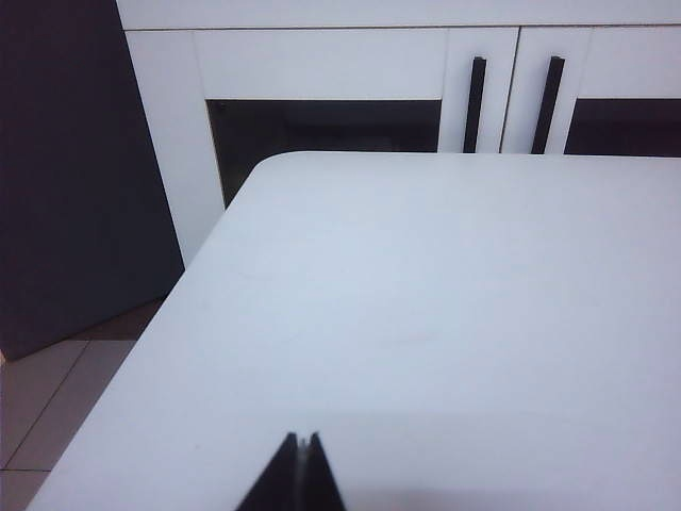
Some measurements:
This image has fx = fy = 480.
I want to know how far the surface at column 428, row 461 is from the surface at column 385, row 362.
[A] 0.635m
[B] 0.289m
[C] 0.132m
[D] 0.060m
D
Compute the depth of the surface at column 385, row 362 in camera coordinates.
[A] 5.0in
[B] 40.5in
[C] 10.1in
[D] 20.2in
C
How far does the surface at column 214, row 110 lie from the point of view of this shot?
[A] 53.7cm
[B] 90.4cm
A
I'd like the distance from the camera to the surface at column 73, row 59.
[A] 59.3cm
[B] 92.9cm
B
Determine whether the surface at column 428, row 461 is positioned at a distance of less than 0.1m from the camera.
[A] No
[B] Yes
A
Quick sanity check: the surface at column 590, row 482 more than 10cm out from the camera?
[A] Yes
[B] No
A
